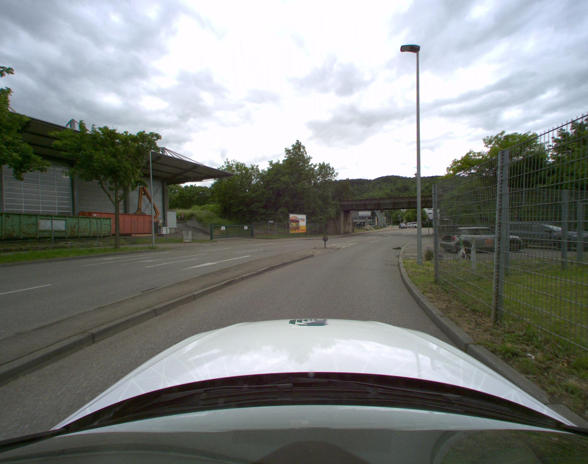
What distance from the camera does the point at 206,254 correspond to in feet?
47.3

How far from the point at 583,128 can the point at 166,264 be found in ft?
38.8

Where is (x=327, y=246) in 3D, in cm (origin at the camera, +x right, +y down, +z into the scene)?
(269, 113, 1826)

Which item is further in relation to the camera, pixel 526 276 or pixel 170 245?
pixel 170 245

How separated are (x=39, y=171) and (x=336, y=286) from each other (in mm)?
16070

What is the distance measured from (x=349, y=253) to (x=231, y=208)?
35.1 meters

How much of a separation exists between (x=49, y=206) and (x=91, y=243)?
1158 cm

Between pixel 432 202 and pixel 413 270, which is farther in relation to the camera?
pixel 413 270

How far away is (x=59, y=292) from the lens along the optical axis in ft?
19.6

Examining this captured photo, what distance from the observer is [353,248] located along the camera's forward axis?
17135 millimetres

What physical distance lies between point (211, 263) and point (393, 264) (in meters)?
8.03

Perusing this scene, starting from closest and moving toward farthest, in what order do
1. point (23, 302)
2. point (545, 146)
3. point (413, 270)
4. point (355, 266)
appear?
point (545, 146), point (23, 302), point (413, 270), point (355, 266)

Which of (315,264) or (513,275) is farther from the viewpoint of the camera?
(315,264)

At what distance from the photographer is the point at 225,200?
1867 inches

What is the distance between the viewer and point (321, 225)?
39257 mm

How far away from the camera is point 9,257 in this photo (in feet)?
40.2

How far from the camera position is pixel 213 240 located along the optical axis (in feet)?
84.7

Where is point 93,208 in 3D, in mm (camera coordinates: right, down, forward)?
(-23069, -2720, 28261)

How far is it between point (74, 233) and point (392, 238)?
99.7ft

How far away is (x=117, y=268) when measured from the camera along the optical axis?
31.8 feet

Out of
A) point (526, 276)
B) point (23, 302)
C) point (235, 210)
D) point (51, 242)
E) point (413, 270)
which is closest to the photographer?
point (23, 302)

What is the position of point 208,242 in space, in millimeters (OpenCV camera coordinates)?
(-8543, 1068, 23961)

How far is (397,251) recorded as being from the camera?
14762 mm
